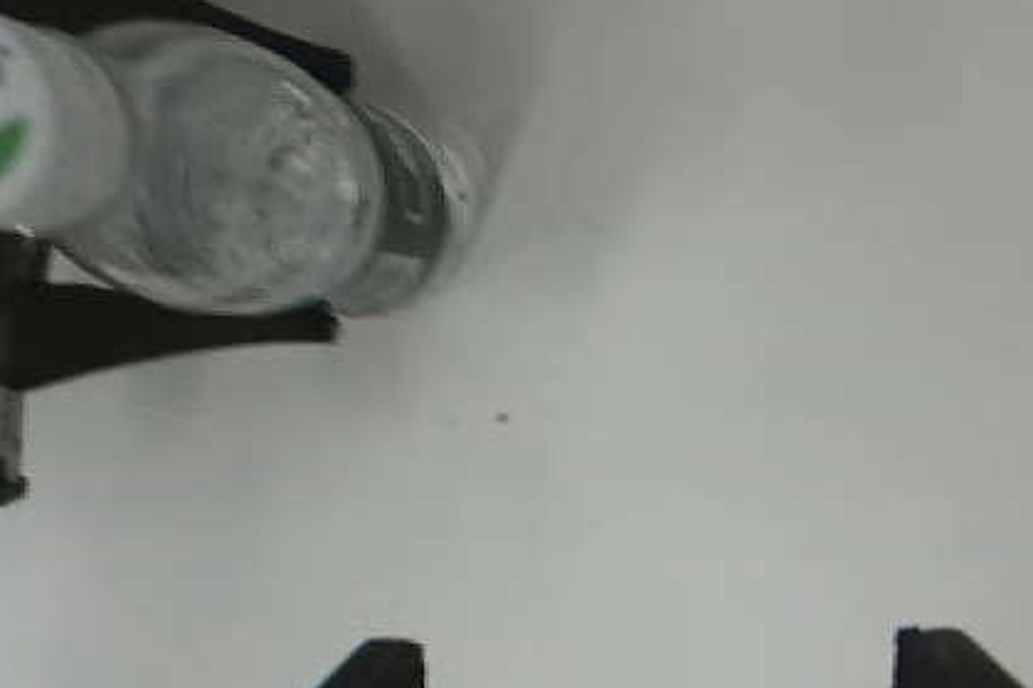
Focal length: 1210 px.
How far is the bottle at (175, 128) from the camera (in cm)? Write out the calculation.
Real span ~ 5.3 cm
Opposite edges: (113, 284), (215, 30)
Span in pixels = sqrt((215 - 113)**2 + (284 - 30)**2) = 274 px
Depth = focal length * real span / span in pixels = 1210 * 5.3 / 274 = 23.4 cm
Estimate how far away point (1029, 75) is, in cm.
33.5
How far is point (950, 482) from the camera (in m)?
0.352
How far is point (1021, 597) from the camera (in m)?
0.354
